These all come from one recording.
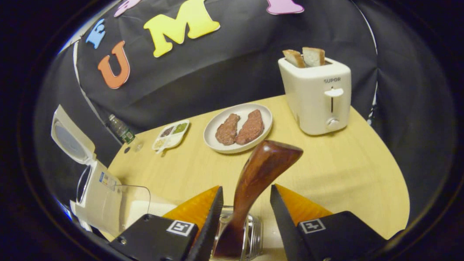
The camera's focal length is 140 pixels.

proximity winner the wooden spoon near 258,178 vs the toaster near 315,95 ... The wooden spoon
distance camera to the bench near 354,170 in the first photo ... 171 millimeters
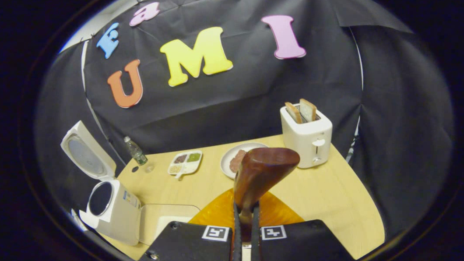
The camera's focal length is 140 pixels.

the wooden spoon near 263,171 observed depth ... 73 millimeters
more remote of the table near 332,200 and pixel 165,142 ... Pixel 165,142
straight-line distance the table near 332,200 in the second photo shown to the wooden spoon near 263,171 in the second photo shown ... 360 millimeters
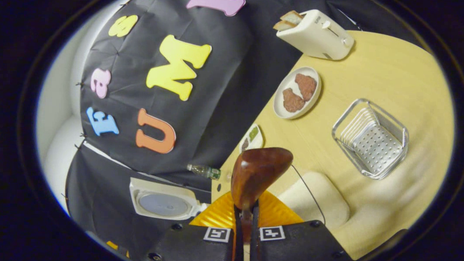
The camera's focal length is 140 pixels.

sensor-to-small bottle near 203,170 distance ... 630 millimeters
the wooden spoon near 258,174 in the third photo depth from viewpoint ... 76 millimeters
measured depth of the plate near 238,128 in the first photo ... 413 millimeters
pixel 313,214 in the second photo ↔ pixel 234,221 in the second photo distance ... 311 millimeters
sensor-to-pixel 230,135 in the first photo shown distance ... 386 millimeters
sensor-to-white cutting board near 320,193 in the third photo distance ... 204 millimeters
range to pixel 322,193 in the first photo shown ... 174 millimeters
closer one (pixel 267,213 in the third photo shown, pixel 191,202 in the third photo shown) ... Pixel 267,213 in the third photo shown
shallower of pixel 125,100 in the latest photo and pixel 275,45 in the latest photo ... Pixel 275,45 in the latest photo
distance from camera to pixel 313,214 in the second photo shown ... 249 millimeters
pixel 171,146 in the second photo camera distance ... 868 millimeters
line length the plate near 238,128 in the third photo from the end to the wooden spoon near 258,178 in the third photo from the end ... 322 millimeters
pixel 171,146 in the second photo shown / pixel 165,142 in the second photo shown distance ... 53 millimeters
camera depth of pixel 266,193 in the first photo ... 222 millimeters
